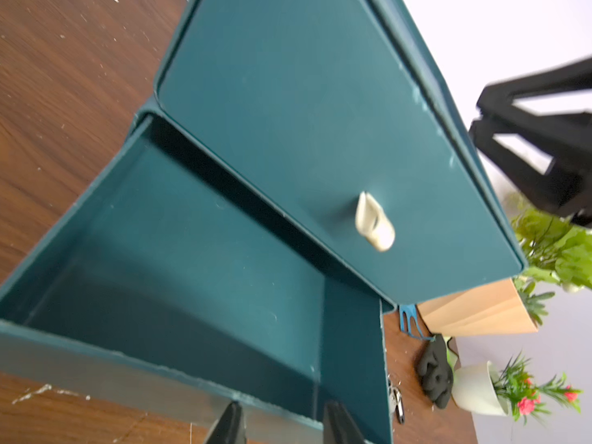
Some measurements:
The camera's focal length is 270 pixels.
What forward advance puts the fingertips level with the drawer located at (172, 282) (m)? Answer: 0.063
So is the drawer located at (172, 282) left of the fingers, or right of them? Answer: left
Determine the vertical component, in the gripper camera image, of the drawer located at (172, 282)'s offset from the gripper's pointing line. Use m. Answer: up by 0.006
